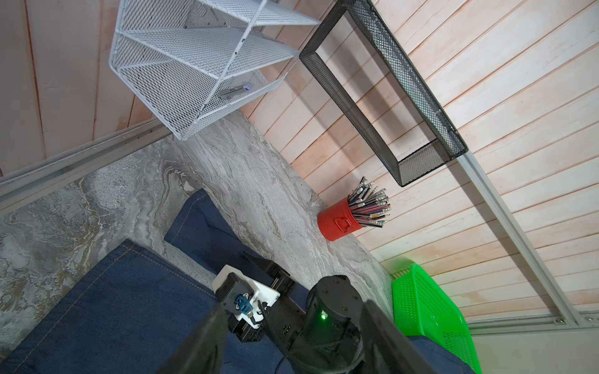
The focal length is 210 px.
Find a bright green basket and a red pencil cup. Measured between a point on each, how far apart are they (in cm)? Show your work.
Bright green basket: pixel (427, 313), depth ≈ 79.9 cm
Red pencil cup: pixel (338, 223), depth ≈ 57.5 cm
Offset across the image ≈ 52.5 cm
Depth offset = 79.9 − 57.5 = 22.4 cm
Distance = √(offset across the image² + depth offset²) = √(52.5² + 22.4²) = 57.1 cm
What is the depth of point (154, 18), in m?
0.262
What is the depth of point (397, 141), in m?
0.559
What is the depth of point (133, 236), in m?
0.320
